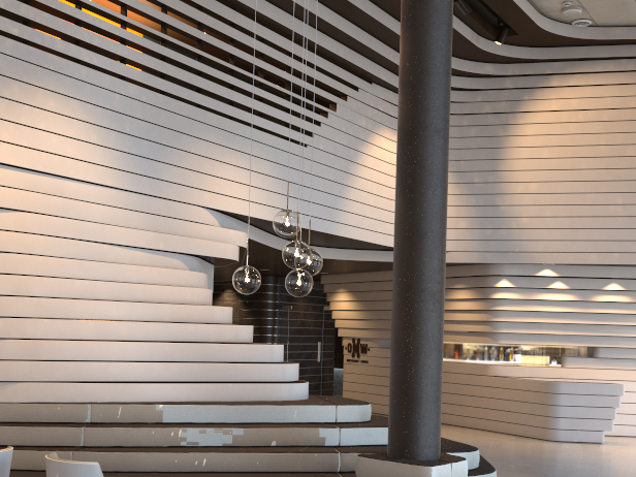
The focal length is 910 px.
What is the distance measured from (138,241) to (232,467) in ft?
8.45

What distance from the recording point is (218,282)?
20.0 m

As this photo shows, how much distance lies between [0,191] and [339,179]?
5755 mm

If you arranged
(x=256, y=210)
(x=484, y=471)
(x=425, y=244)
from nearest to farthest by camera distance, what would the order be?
(x=425, y=244) → (x=484, y=471) → (x=256, y=210)

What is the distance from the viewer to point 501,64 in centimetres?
1421

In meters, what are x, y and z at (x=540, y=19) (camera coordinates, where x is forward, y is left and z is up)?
(13.06, -3.13, 3.07)

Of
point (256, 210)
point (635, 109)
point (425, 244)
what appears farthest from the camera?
point (635, 109)

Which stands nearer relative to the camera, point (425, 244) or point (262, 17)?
point (425, 244)

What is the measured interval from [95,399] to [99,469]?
245 cm

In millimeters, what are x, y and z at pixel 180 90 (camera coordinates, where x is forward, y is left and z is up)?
(9627, 1430, 1527)

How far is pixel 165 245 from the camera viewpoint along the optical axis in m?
9.24

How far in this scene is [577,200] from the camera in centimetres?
1384

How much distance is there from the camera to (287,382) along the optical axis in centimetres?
881

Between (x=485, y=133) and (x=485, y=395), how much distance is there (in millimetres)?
4262

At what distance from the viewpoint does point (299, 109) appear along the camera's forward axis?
1169 cm

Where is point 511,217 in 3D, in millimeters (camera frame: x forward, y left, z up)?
(14203, -3013, 322)

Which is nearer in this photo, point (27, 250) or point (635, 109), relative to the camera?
point (27, 250)

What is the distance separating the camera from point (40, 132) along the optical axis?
7.95m

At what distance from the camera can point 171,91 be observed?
9509 mm

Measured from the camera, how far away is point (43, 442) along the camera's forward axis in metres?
7.44

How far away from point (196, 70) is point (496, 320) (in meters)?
6.95

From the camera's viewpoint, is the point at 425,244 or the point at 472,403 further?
the point at 472,403

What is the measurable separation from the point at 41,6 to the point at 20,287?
246cm
